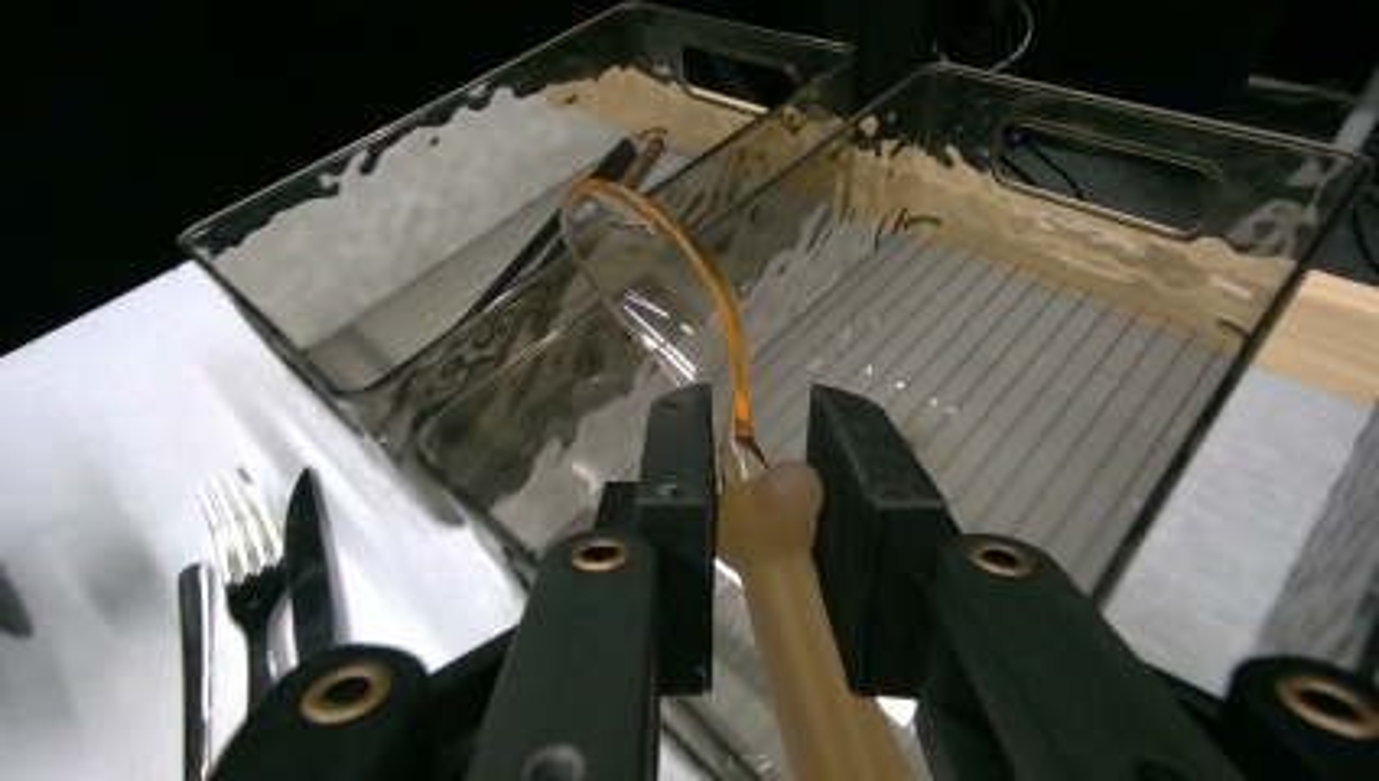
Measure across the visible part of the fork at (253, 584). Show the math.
Physical size ≈ 2.3 cm
Opposite edges: (225, 592), (285, 577)
Apparent size = √((285 − 225)² + (592 − 577)²) = 62 px
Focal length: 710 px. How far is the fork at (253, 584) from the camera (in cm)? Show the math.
Distance = focal length × physical size ÷ apparent size = 710 × 2.3 ÷ 62 = 26.3 cm
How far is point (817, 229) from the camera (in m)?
0.289
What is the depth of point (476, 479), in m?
0.212
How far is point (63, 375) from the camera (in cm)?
36.4
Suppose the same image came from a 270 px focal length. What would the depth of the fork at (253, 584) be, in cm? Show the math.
Distance = focal length × physical size ÷ apparent size = 270 × 2.3 ÷ 62 = 10.0 cm
